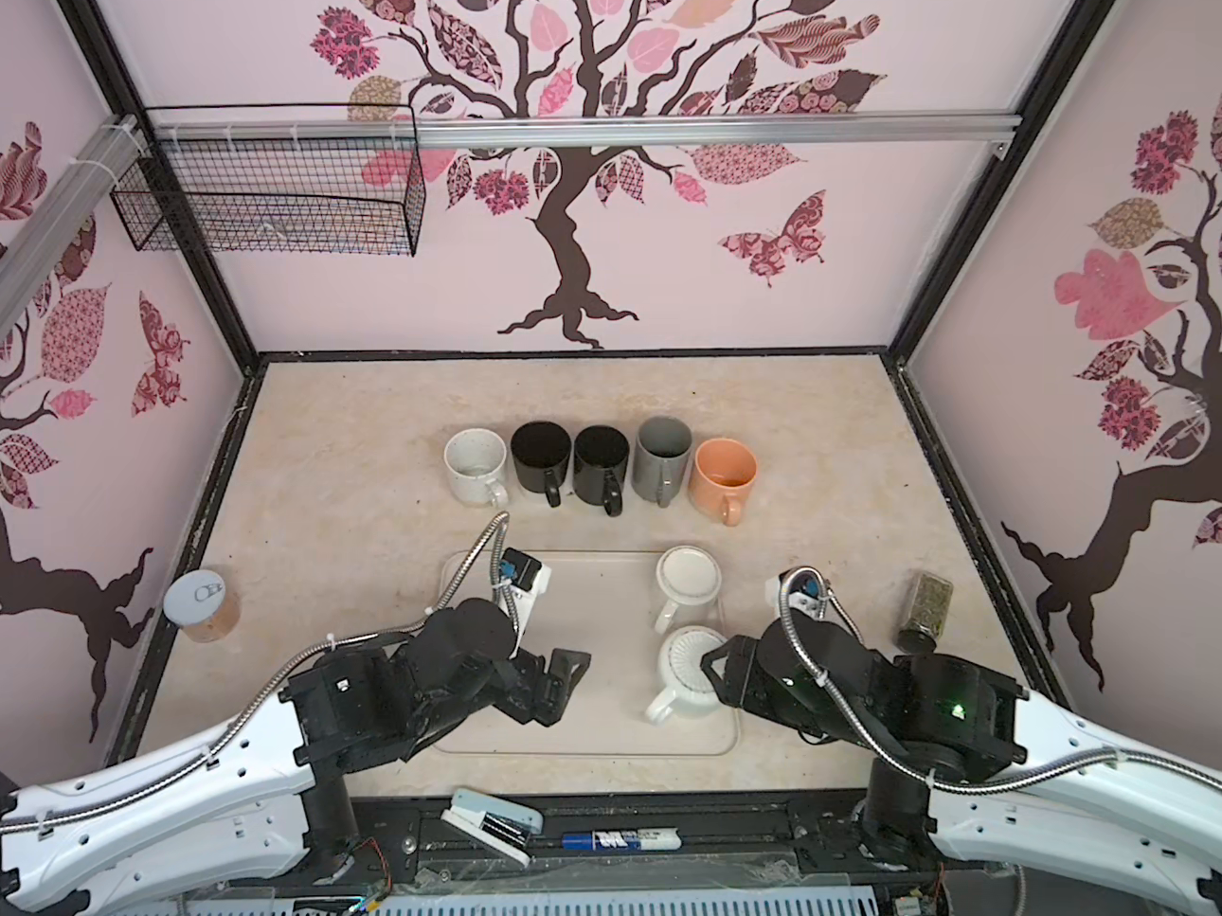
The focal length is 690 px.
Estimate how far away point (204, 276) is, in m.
1.09
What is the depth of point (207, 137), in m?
0.93
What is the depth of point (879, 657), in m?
0.55
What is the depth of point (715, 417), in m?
1.15
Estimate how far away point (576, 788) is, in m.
0.79
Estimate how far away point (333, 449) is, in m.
1.11
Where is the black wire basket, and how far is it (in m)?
(265, 180), 0.974 m
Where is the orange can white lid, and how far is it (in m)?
(200, 603), 0.878 m
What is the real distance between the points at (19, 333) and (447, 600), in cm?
57.6
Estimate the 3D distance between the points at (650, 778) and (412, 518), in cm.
47.2
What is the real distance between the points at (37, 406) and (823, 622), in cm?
83.4
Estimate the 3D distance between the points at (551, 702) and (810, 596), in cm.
27.1
